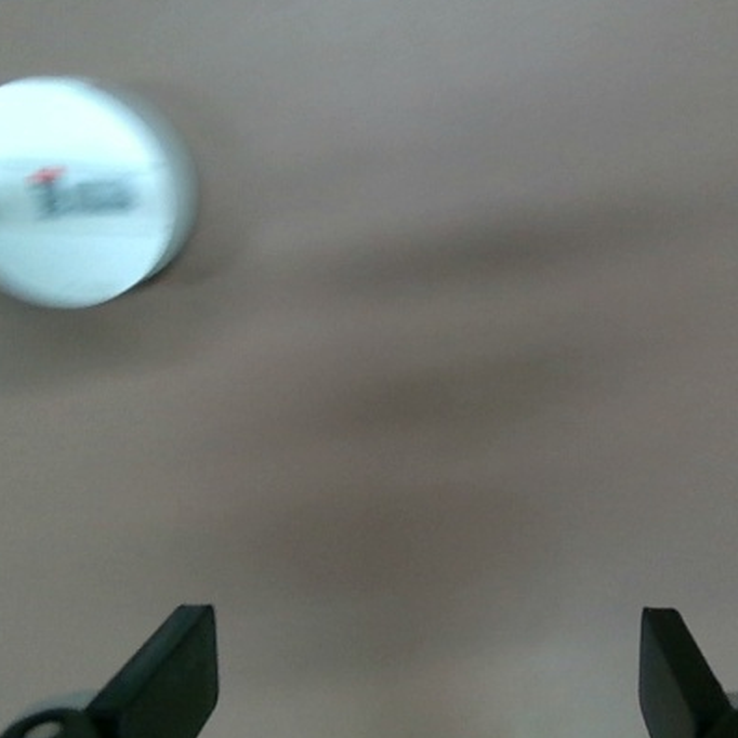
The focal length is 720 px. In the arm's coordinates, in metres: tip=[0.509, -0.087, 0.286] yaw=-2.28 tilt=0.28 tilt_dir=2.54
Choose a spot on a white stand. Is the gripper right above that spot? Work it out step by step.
White stand: at (64, 190)
Going straight down, the gripper lands at: (441, 280)
Offset right in the picture ≈ -0.201 m
Offset up in the picture ≈ 0.065 m
Picture right, in the arm's axes = (cos(yaw), sin(yaw)) = (cos(-2.28), sin(-2.28)) = (-0.651, -0.759)
Picture up, in the arm's axes = (-sin(yaw), cos(yaw)) = (0.759, -0.651)
Move = offset right × picture right + offset up × picture up = -0.201 × (-0.651, -0.759) + 0.065 × (0.759, -0.651) = (0.180, 0.110) m
New position = tip + move = (0.509, -0.087) + (0.180, 0.110) = (0.689, 0.023) m
Length of the move = √(0.180² + 0.110²) = 0.211 m
Lined up (within 0.02 m)? 0.211 ≥ 0.02, so no
